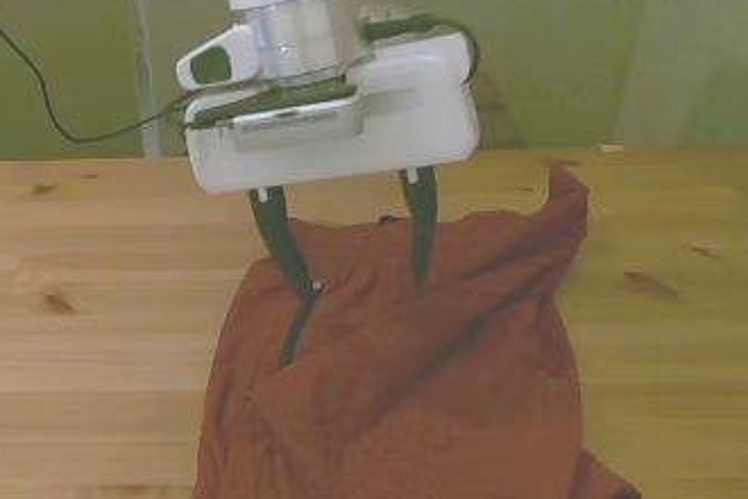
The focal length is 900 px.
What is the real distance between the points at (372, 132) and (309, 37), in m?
0.080
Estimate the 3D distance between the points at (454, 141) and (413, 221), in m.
0.067
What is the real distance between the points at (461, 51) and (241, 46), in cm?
14.0
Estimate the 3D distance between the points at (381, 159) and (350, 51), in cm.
7.8
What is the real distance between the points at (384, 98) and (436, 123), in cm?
3.7
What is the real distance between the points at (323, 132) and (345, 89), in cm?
3.4
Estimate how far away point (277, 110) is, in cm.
61.1
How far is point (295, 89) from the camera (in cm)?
58.4
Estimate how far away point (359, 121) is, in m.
0.593
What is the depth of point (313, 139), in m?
0.608
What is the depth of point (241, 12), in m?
0.572
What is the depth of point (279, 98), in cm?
60.5
